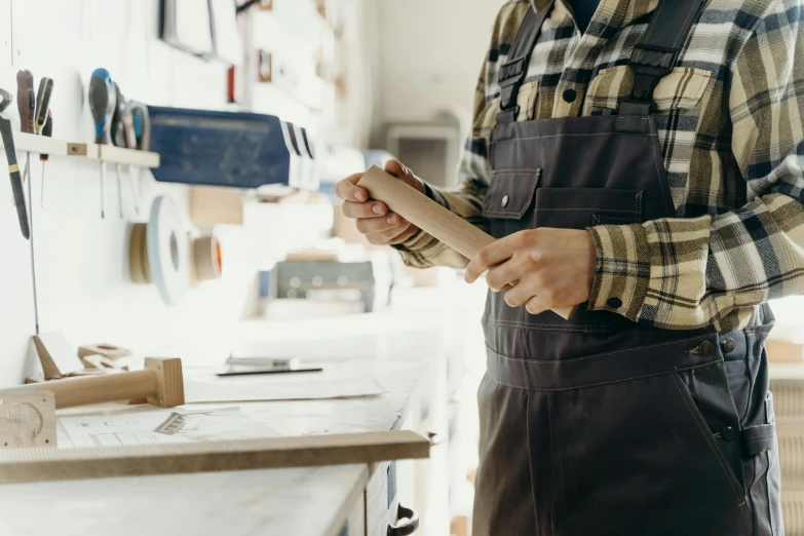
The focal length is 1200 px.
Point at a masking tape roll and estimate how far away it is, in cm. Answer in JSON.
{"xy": [167, 251], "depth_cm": 201.9}
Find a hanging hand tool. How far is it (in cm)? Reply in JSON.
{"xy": [103, 116], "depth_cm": 178.5}
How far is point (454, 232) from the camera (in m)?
1.496
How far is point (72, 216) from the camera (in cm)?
177.3
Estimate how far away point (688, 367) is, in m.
1.467
